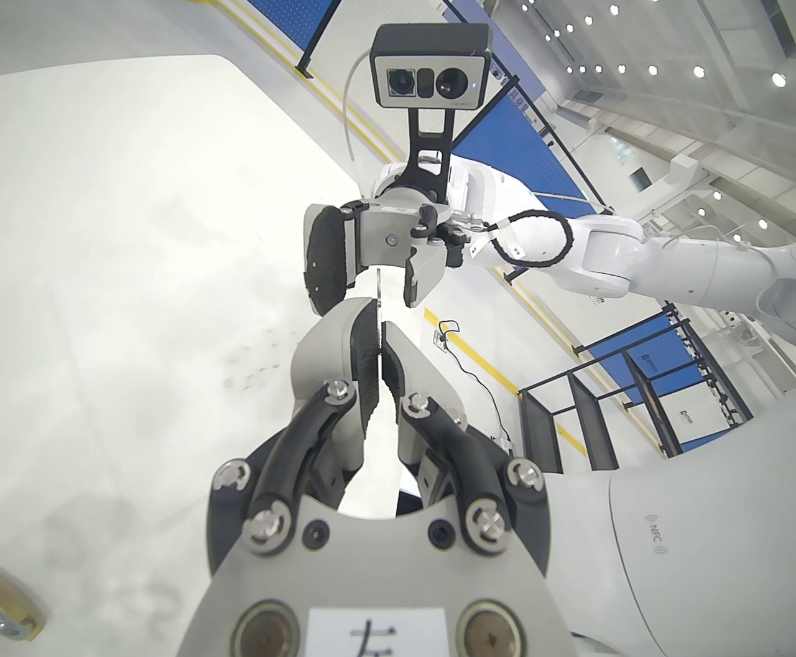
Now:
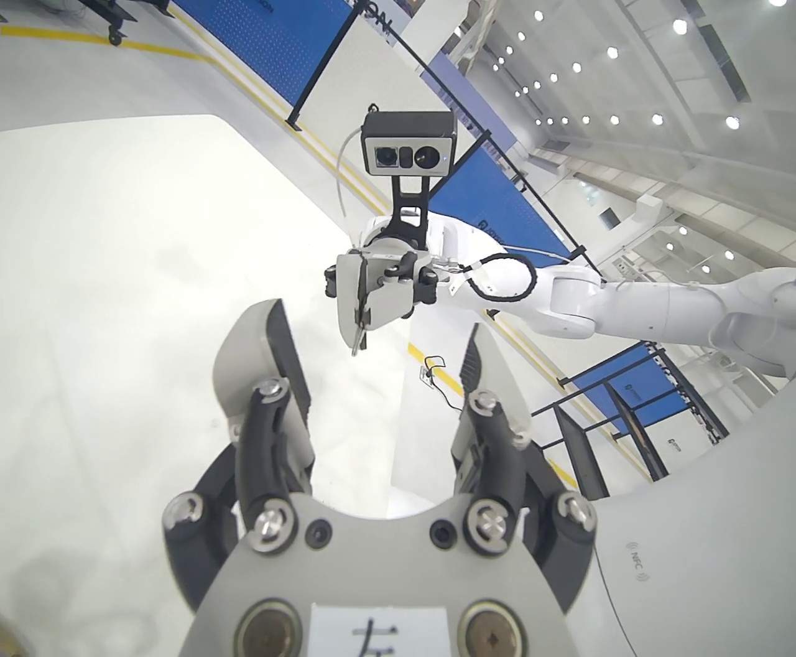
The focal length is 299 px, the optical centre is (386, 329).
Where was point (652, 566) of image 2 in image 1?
[671, 541]
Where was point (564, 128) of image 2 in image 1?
[597, 77]
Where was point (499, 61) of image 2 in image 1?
[528, 1]
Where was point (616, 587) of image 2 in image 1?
[632, 559]
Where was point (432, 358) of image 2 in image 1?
[446, 322]
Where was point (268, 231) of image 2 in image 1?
[279, 184]
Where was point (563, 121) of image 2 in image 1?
[597, 69]
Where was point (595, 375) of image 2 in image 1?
[612, 344]
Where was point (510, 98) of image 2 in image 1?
[539, 43]
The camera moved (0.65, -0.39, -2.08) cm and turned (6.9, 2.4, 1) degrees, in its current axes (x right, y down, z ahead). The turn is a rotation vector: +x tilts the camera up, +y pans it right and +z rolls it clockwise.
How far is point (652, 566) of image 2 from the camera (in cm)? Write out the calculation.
Match in image 1: (671, 541)
Lens distortion: too large to triangulate
Depth ≈ 27.7 cm
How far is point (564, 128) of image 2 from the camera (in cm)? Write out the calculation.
Match in image 1: (597, 77)
Lens distortion: too large to triangulate
Depth ≈ 610.0 cm
